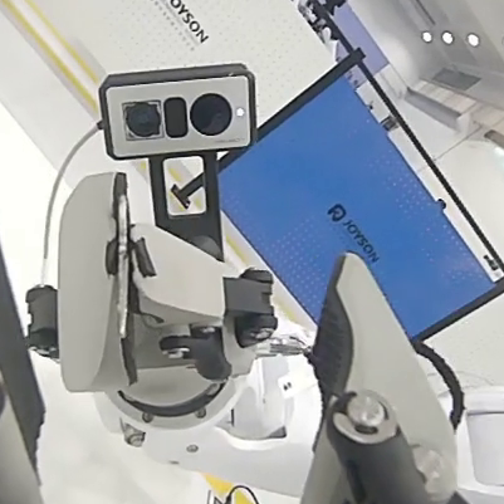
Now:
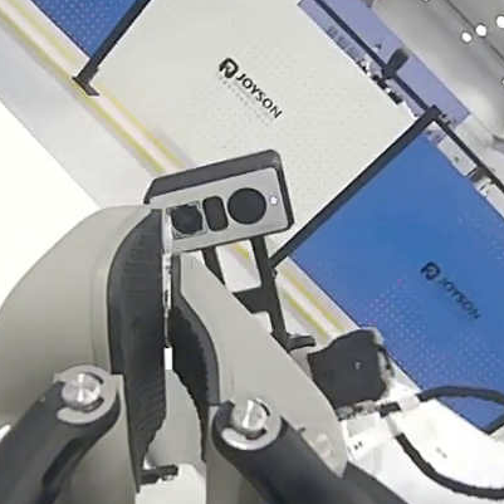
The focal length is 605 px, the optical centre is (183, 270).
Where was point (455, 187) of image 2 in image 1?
[369, 133]
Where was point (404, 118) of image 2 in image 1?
[328, 58]
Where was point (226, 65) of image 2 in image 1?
out of view
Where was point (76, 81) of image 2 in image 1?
out of view
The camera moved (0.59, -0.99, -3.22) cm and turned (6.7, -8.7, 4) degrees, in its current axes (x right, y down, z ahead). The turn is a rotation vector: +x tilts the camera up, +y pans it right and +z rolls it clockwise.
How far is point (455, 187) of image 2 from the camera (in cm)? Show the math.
Same point in image 1: (369, 133)
Lens distortion: small
Without the rotation = (369, 133) rotated by (-6.7, 8.7, -4) degrees = (462, 184)
Parallax in x = 462 - 455 = 7 px, too small to triangulate
Estimated depth ~ 311.7 cm
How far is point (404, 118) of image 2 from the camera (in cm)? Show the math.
Same point in image 1: (328, 58)
Lens distortion: small
Without the rotation = (328, 58) rotated by (-6.7, 8.7, -4) degrees = (409, 114)
Parallax in x = 409 - 404 = 5 px, too small to triangulate
Estimated depth ~ 304.1 cm
